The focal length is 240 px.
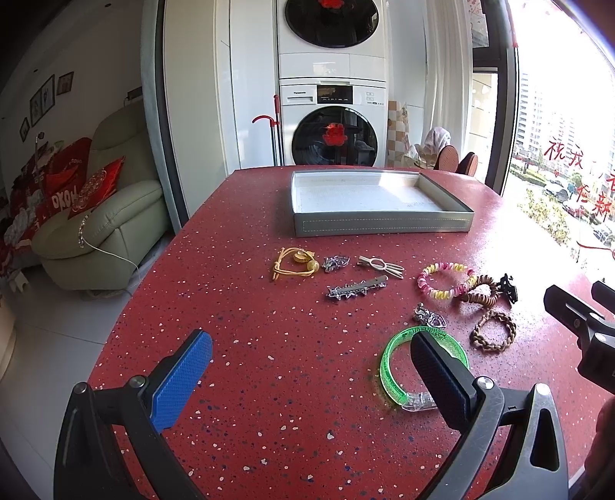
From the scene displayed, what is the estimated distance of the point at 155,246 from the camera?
45.15 inches

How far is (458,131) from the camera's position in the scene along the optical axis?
0.938 metres

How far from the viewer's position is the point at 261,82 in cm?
98.8

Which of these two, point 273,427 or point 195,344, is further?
point 273,427

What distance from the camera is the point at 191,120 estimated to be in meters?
0.832

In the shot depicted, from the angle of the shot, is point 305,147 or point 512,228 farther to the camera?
point 305,147

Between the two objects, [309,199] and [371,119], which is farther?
[371,119]

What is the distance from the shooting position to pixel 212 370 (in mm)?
168

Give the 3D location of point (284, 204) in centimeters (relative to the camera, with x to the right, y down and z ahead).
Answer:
(-4.5, -10.5, 41.4)

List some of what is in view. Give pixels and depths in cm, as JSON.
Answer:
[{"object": "silver charm", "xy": [431, 318], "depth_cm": 19.4}]

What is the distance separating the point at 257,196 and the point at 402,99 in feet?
4.356

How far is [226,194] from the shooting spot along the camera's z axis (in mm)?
476

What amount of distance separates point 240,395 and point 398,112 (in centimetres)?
153.2

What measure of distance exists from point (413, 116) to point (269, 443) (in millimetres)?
1660

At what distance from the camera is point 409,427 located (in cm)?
12.5

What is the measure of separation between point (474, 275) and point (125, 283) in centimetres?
122.9

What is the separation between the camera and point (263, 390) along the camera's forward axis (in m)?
0.155

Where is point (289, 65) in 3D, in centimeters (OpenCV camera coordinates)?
(-10.9, -103.2, 92.3)
